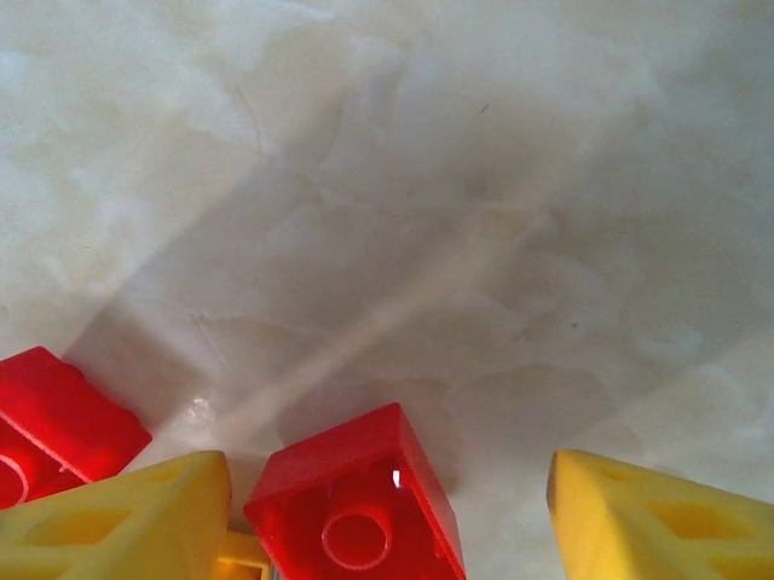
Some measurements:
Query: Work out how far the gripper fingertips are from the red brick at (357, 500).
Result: 8 millimetres.
